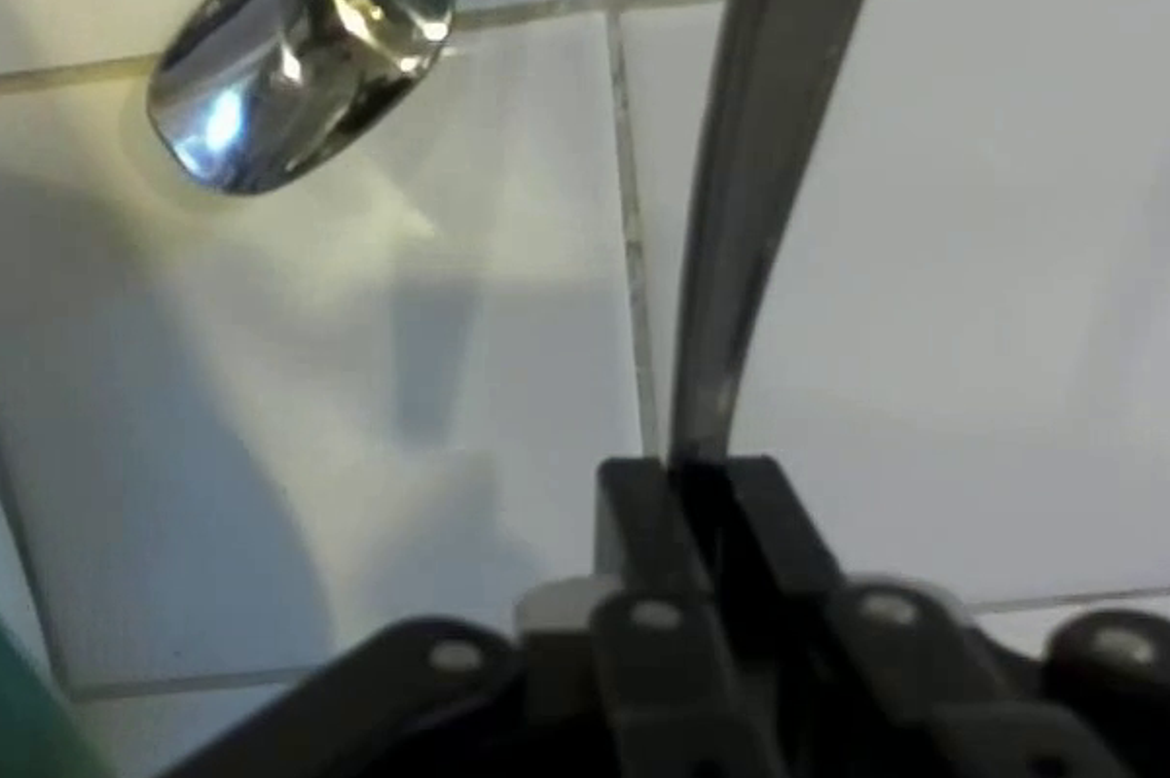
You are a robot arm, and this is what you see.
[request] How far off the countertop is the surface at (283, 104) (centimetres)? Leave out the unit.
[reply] 1.8
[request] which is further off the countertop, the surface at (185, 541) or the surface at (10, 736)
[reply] surface at (10, 736)
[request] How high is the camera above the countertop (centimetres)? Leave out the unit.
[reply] 22.0
